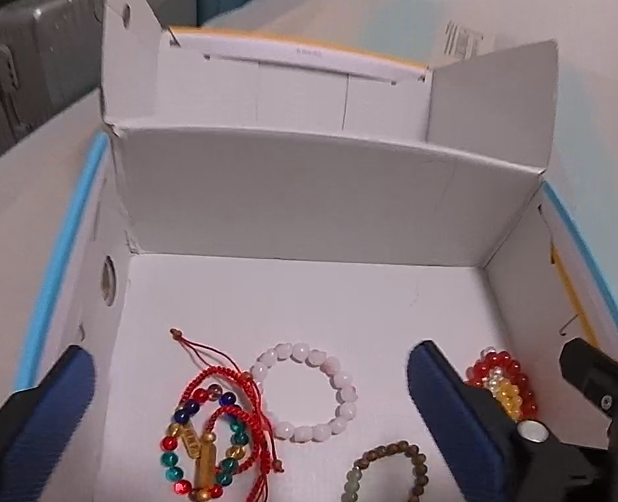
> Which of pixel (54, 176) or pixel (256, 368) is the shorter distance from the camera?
Pixel (256, 368).
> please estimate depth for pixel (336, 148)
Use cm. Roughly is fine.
26 centimetres.
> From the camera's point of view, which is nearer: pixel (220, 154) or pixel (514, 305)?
Pixel (220, 154).
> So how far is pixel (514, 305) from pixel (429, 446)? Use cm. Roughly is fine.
15 centimetres.
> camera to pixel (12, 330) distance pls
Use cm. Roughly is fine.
24 centimetres.
